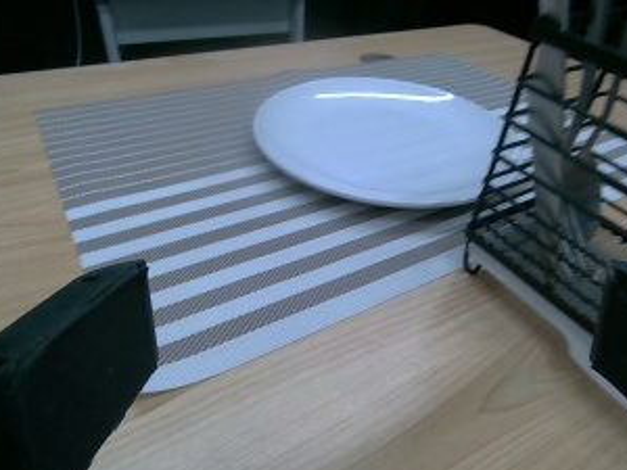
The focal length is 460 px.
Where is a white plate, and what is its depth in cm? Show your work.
Pixel: (385, 141)
Endpoints: (255, 116), (488, 162)
Span in the image = √((488 - 255)² + (162 - 116)²) = 237 px
Actual span ≈ 17.9 cm
Distance = focal length × actual span / span in the image = 460 × 17.9 / 237 = 34.7 cm
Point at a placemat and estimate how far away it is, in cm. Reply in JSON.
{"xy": [276, 257], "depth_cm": 25.2}
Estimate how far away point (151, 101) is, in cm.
39.1
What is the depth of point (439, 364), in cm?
20.8
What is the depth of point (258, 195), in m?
0.30
